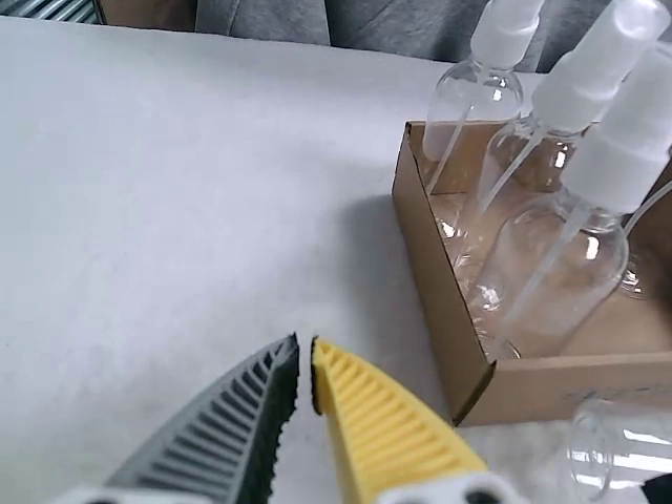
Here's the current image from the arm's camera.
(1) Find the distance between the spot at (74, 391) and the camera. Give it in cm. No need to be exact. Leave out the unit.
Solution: 21
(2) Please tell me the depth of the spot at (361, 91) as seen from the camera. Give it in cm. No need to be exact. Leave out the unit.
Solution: 37
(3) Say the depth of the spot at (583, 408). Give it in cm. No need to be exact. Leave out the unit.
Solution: 21
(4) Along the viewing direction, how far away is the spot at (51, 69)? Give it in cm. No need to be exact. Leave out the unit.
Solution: 36
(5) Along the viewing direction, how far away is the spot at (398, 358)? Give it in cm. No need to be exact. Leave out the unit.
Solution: 23
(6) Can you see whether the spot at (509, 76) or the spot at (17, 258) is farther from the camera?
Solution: spot at (17, 258)
